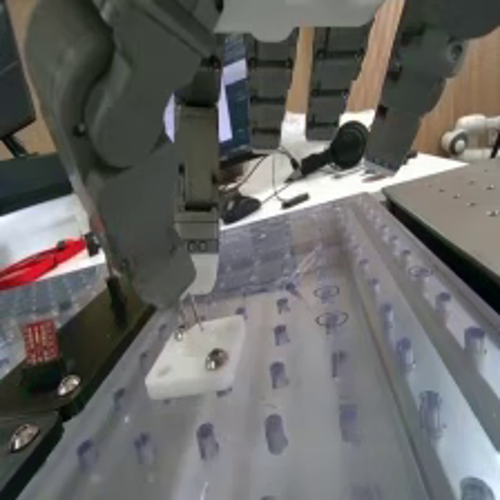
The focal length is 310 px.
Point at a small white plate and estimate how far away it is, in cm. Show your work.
Position in the image: (193, 378)
Edges: (153, 367), (241, 350)
Size in pixels = √((241 − 153)² + (367 − 350)²) = 90 px
True size ≈ 4.1 cm
Distance from the camera = focal length × true size ÷ size in pixels = 310 × 4.1 ÷ 90 = 14.1 cm
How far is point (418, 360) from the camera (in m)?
0.114
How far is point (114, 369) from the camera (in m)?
0.164
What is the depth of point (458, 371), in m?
0.105
